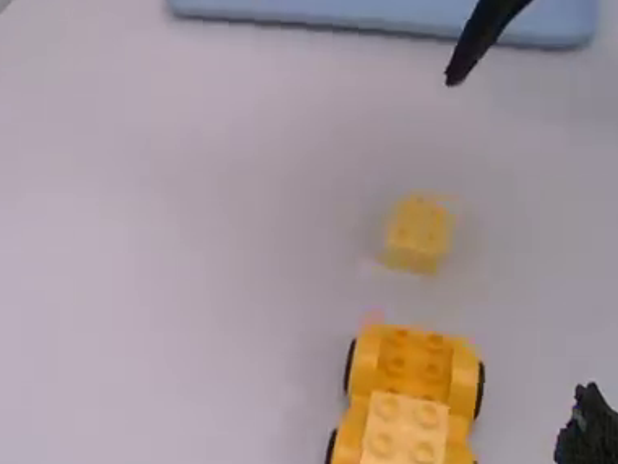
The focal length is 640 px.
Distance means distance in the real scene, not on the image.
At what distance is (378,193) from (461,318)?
0.102 m

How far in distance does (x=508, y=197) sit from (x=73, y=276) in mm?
270

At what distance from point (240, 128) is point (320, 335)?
18.5cm

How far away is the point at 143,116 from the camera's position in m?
0.476

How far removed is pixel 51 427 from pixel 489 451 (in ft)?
0.682

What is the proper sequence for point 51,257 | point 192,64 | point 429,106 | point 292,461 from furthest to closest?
1. point 192,64
2. point 429,106
3. point 51,257
4. point 292,461

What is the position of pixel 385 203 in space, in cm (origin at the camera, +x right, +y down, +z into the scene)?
(4.7, -1.8, 40.3)

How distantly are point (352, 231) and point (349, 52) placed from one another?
199 mm

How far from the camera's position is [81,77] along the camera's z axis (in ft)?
1.692

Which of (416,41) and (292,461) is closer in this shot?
(292,461)

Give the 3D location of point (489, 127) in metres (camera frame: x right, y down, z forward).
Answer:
(0.124, -0.073, 0.451)

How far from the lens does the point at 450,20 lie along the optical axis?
21.33 inches

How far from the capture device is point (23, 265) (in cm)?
37.7

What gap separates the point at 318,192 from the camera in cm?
41.2

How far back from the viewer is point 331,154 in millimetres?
437

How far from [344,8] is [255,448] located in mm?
406

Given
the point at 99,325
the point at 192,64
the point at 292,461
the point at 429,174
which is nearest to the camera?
the point at 292,461

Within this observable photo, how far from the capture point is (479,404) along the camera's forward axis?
29.7 centimetres

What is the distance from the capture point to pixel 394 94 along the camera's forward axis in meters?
0.481

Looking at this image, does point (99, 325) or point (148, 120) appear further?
point (148, 120)

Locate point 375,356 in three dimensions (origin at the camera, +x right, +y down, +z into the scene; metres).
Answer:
(0.029, 0.056, 0.295)

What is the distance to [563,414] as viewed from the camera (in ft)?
1.013

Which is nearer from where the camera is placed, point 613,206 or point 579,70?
point 613,206
